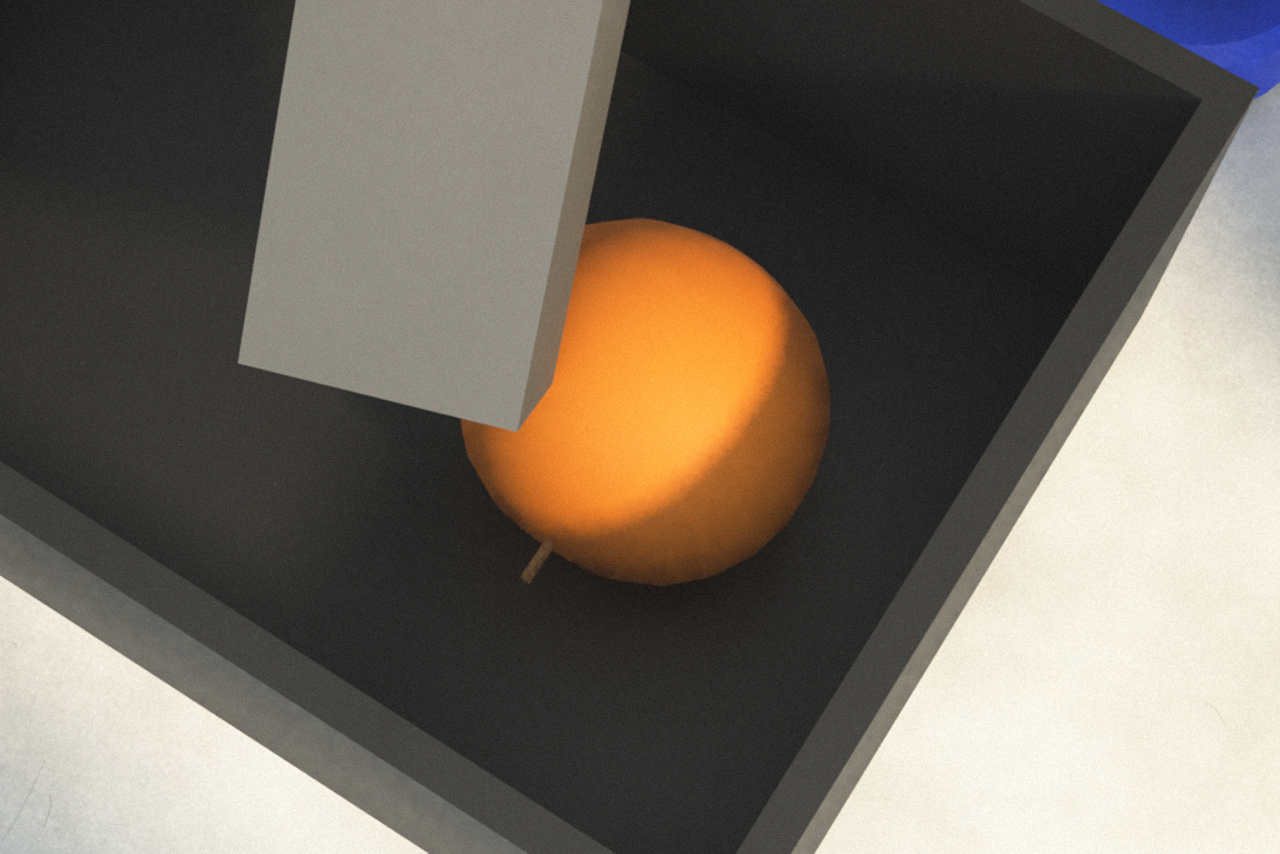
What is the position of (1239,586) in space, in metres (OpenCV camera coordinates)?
(0.140, 0.037, 0.554)

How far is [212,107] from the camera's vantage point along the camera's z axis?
594 mm

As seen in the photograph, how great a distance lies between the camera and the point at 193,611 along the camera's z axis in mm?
431

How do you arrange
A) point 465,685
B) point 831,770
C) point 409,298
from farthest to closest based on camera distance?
1. point 465,685
2. point 409,298
3. point 831,770

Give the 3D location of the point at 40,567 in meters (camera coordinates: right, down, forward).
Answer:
(-0.121, 0.028, 0.482)

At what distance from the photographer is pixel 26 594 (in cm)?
55.6

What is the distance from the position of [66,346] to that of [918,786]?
0.227 metres

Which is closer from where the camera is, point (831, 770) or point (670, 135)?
point (831, 770)

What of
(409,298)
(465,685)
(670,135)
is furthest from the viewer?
(670,135)

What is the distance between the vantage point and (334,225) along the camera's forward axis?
0.448 m

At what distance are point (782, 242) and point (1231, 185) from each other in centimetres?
11.2

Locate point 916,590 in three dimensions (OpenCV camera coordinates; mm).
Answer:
(50, 30, 431)

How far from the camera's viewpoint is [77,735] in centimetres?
54.5

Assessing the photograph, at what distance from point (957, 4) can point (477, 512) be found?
6.50 inches

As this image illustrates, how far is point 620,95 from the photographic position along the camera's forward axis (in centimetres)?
59.4

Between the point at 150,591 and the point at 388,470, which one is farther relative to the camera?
the point at 388,470

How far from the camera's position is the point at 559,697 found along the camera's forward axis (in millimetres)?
544

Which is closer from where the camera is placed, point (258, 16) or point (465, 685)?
point (465, 685)

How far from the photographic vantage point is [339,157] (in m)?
0.444

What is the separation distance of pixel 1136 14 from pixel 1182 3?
0.011 metres

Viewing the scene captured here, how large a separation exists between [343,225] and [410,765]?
0.102 metres

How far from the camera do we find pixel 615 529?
49.5 cm

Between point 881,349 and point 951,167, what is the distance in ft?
0.161
